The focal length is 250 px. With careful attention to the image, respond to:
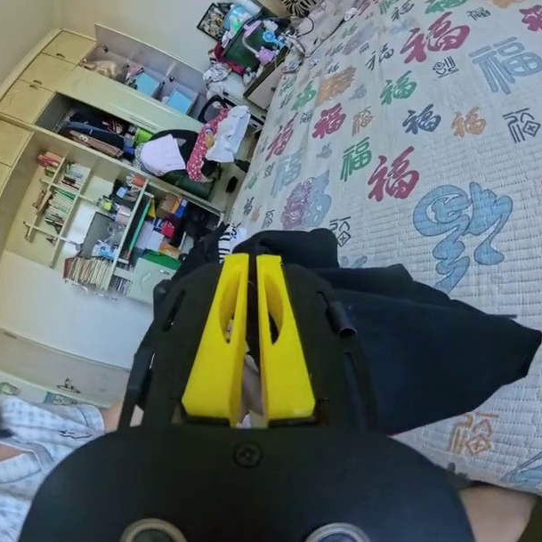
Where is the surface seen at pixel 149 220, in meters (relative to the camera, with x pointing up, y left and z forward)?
(0.510, 1.219, 2.301)

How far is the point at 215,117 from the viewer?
1.595 m

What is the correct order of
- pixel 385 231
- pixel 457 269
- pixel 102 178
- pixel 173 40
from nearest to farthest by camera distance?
pixel 457 269
pixel 385 231
pixel 173 40
pixel 102 178

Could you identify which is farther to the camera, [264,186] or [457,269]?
[264,186]

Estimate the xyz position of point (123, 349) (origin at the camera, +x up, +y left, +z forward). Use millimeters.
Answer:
(-871, 1590, 2350)

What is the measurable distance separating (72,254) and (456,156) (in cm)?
288.7

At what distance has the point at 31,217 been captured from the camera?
5.759 ft

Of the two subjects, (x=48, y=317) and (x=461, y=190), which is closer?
(x=461, y=190)

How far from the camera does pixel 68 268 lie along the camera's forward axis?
5.613ft

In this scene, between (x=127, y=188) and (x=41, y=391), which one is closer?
(x=41, y=391)

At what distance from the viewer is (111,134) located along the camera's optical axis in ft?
5.964

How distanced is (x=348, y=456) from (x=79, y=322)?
290.8cm

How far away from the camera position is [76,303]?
2086 mm

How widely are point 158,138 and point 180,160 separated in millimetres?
283

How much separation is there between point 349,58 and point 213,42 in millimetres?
1839

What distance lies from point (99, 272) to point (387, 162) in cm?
223.4

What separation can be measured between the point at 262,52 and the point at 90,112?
1.789 metres

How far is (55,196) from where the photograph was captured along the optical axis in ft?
6.064

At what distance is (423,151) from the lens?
344 millimetres

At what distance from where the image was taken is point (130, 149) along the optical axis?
77.93 inches

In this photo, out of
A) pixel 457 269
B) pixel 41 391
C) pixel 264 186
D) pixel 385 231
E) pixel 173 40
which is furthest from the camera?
pixel 173 40

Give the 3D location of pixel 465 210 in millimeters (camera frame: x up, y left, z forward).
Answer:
(76, -259, 271)

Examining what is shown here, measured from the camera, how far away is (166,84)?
215.5cm
